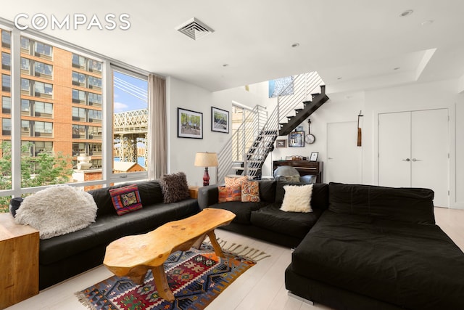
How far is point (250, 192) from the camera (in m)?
3.44
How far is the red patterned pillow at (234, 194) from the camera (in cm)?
349.8
